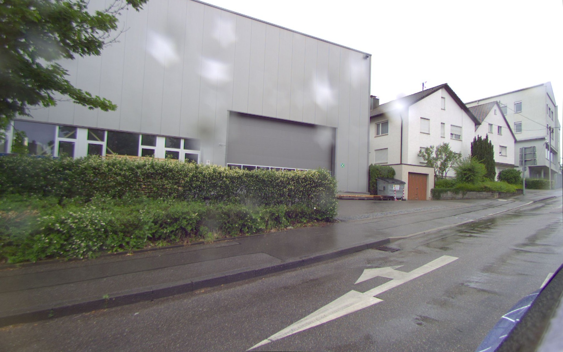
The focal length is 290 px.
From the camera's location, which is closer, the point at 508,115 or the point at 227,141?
the point at 227,141

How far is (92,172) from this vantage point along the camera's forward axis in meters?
6.69

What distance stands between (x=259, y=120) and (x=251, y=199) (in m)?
11.5

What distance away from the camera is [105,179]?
22.3ft

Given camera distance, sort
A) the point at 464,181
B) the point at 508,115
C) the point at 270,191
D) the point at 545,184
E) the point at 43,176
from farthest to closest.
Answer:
the point at 508,115
the point at 545,184
the point at 464,181
the point at 270,191
the point at 43,176

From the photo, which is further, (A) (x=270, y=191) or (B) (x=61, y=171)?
(A) (x=270, y=191)

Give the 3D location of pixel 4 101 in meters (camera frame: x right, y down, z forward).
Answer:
(-6.06, -1.52, 6.46)

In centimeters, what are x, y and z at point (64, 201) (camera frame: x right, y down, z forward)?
(-448, 59, 613)

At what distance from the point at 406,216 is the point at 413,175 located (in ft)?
46.4

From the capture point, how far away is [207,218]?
6648 millimetres

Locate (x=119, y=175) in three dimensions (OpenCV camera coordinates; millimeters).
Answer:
(-3792, 66, 6973)

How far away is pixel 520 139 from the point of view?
46.7 m

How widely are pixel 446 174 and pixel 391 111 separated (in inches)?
319

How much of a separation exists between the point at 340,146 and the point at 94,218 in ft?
59.0

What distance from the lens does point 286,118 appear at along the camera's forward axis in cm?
1941

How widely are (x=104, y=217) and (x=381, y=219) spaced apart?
8.03m

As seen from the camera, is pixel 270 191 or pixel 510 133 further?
pixel 510 133

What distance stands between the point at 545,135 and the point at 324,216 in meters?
52.7

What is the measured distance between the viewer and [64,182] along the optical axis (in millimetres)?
6486

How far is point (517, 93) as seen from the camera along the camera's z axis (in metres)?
49.0

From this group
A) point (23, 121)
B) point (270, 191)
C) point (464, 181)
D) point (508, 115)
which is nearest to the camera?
point (270, 191)

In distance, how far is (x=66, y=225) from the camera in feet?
16.6

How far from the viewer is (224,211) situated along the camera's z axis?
7.03 meters
